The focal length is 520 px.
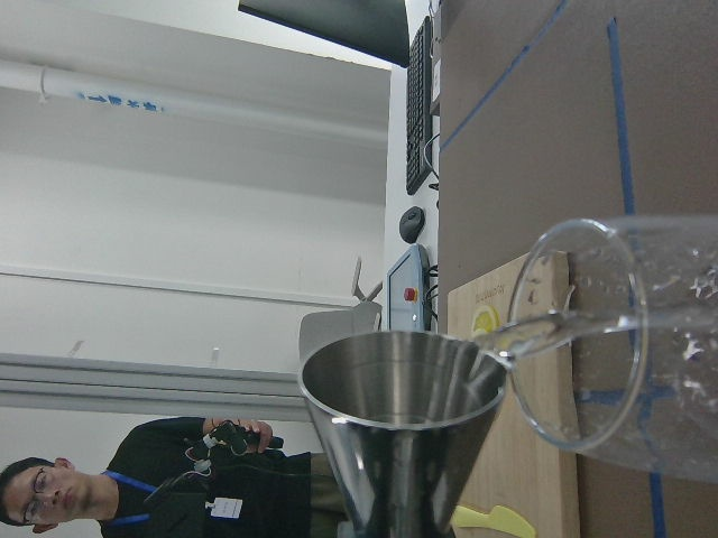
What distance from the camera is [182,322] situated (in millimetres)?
2520

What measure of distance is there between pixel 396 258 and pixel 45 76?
193.6 centimetres

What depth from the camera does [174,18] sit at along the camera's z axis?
216.2cm

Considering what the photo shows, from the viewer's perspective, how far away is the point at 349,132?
2592mm

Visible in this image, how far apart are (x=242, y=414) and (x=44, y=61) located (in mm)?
2367

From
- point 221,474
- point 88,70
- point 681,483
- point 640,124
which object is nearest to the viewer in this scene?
point 681,483

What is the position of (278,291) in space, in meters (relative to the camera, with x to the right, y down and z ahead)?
(-0.410, 0.102, 2.655)

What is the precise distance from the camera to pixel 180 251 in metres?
2.596

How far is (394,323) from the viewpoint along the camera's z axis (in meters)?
1.238

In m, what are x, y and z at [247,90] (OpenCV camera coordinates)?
(-0.529, -0.860, 2.465)

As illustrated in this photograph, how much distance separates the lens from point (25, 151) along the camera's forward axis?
2.545 meters

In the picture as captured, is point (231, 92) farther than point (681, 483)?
Yes

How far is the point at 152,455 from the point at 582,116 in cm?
168.5

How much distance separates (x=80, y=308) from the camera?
243.4cm

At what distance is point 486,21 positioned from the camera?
717 millimetres

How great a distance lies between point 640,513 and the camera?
0.363 meters

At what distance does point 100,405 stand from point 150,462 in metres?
1.225

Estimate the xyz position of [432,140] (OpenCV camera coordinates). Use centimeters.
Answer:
(16.6, -29.9, 118.6)

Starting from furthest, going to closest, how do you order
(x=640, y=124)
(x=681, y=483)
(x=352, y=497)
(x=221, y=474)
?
(x=221, y=474) > (x=640, y=124) > (x=681, y=483) > (x=352, y=497)

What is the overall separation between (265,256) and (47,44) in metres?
1.324

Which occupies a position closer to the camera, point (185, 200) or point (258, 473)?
point (258, 473)

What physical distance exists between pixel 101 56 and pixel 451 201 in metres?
2.156
